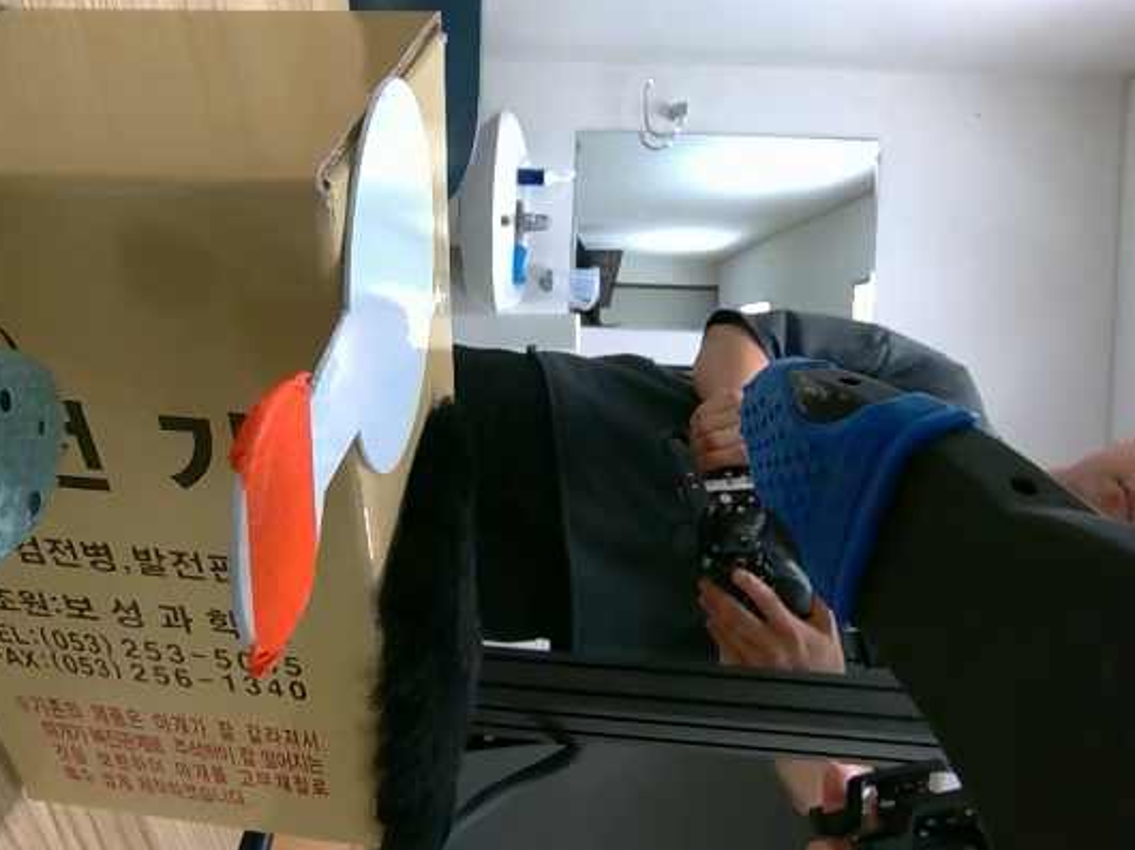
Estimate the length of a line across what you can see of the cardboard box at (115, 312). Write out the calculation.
Actual span: about 19.5 cm
Edge pixels: (115, 13), (115, 808)
Apparent span = 808 - 13 = 795 px
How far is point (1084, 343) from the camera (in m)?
2.375
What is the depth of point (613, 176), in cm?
276.3
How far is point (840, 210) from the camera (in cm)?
264.2
